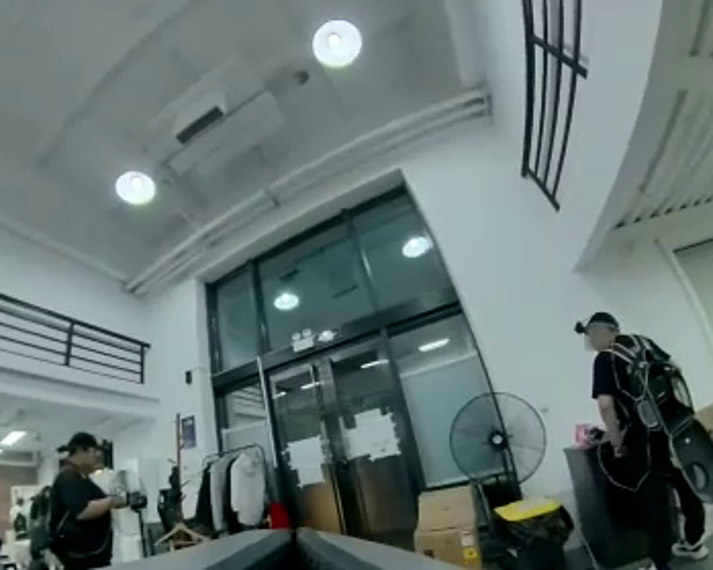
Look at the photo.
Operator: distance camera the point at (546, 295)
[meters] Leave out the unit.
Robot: 3.185
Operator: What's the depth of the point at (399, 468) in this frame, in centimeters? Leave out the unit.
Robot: 300.1
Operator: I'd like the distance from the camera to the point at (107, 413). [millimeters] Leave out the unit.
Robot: 3469
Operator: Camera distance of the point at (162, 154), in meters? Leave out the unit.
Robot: 4.313
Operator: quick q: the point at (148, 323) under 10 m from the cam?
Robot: Yes
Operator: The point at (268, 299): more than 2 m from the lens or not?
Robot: Yes
